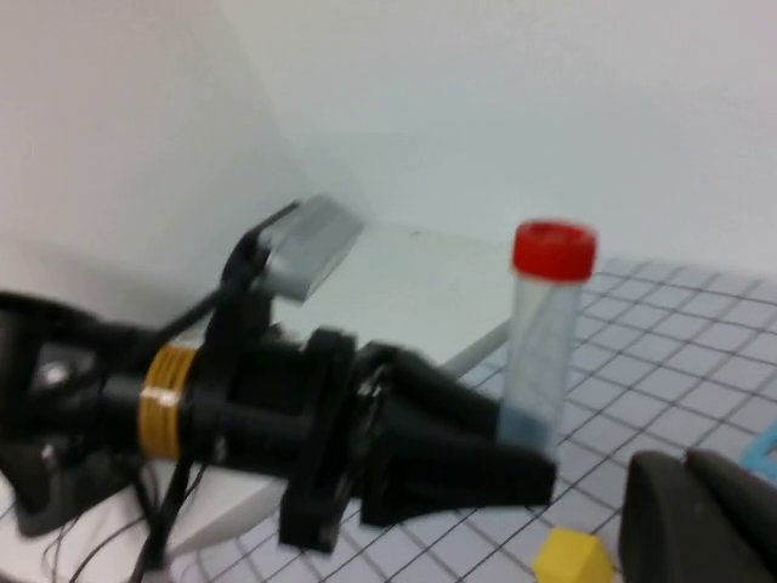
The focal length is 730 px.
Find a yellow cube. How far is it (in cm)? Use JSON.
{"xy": [572, 555], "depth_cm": 47.6}
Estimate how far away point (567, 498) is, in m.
0.561
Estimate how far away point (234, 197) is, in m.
1.450
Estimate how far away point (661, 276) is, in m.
0.790
